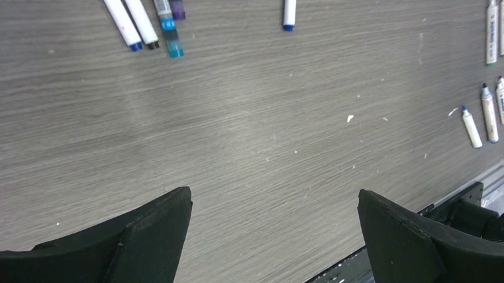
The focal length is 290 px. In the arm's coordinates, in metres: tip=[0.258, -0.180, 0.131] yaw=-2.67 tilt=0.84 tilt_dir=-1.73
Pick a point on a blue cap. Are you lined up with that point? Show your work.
Blue cap: at (135, 46)
Where the gripper would land if lowered straight down: (199, 155)
Error right in the image ~ -0.044 m
Error up in the image ~ 0.084 m
Image right, in the arm's axes = (cos(yaw), sin(yaw)) = (cos(-2.67), sin(-2.67)) = (-0.891, -0.454)
Image up, in the arm's axes = (-sin(yaw), cos(yaw)) = (0.454, -0.891)
Move = error right * image right + error up * image up = -0.044 * (-0.891, -0.454) + 0.084 * (0.454, -0.891) = (0.077, -0.055) m
Target = tip + move = (0.258, -0.180) + (0.077, -0.055) = (0.335, -0.235) m
Length of the move = sqrt(0.077**2 + (-0.055)**2) = 0.095 m
Lined up (within 0.02 m)? 0.095 >= 0.02, so no
